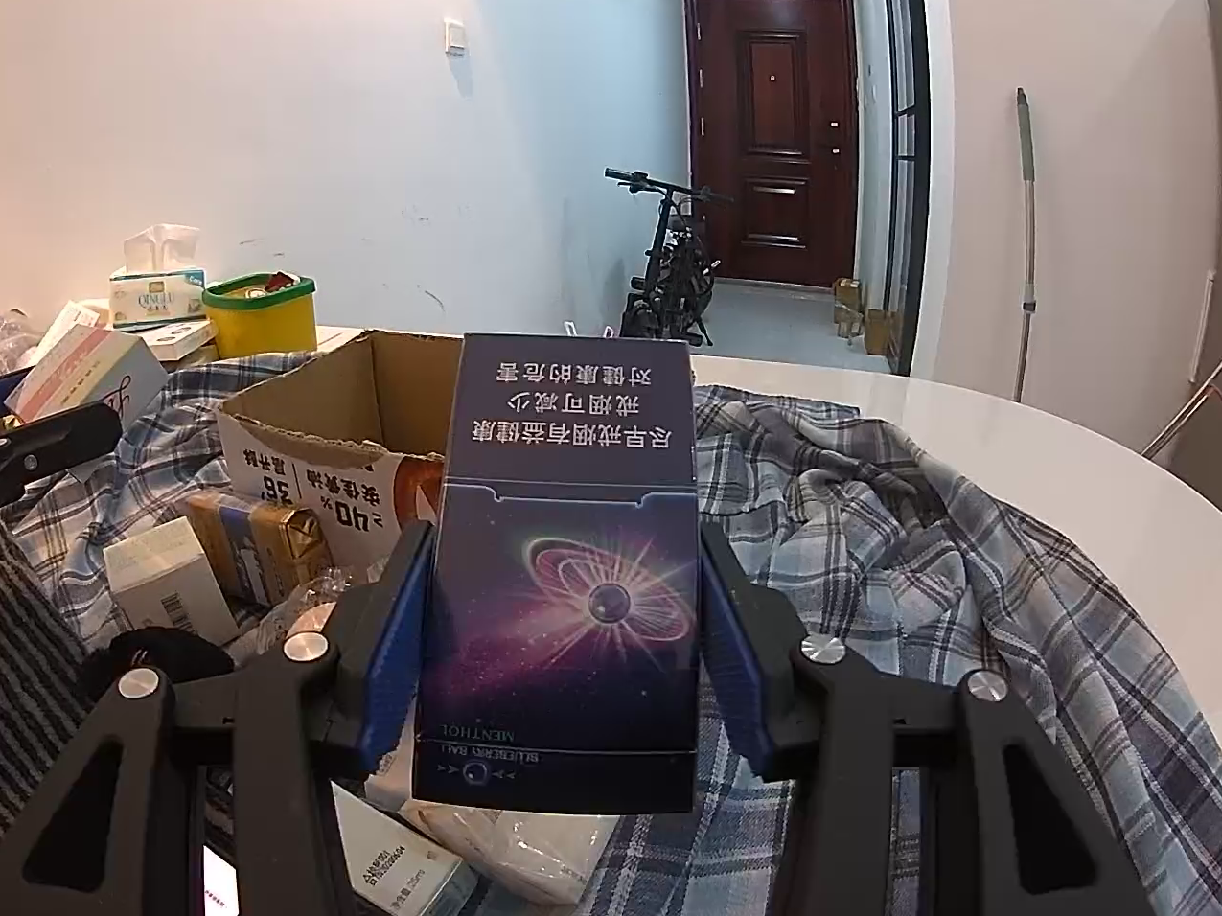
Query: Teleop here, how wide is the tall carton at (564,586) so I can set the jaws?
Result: Side to side, the width of the tall carton at (564,586) is about 4.9 centimeters.
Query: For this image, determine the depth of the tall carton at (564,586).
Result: The tall carton at (564,586) has a depth from the camera of 10.1 centimeters.
